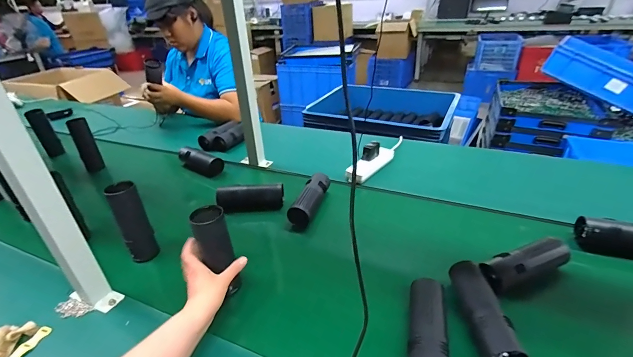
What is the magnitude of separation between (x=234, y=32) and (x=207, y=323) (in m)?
0.663

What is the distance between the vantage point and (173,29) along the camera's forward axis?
1.253 meters

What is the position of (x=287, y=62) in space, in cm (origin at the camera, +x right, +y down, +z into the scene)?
(-25.2, -98.1, 274.0)

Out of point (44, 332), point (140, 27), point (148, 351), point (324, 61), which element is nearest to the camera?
point (148, 351)

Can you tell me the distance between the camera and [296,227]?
2.380 feet

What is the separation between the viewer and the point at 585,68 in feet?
5.491

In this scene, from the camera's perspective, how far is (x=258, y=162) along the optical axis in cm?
98.7

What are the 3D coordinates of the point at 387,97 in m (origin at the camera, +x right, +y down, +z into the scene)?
(0.369, -0.420, 1.684)

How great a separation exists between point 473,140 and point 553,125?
73.3cm

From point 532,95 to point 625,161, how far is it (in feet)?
2.135

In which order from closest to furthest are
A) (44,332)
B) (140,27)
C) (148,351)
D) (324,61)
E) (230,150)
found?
(148,351), (44,332), (230,150), (140,27), (324,61)

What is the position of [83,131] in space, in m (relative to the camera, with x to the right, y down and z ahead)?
(-0.710, -0.143, 0.965)

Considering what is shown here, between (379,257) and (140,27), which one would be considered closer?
(379,257)

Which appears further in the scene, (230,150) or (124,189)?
(230,150)

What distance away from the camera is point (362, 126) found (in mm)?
1347

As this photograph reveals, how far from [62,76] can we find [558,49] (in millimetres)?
3102

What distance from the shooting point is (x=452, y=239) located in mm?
792

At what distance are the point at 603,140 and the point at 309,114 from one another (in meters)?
1.322

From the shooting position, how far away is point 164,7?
4.060 feet

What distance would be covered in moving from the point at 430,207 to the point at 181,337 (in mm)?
632

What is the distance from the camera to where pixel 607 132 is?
147.0 cm

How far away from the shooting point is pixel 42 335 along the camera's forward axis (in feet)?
1.643

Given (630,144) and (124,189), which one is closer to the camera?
(124,189)
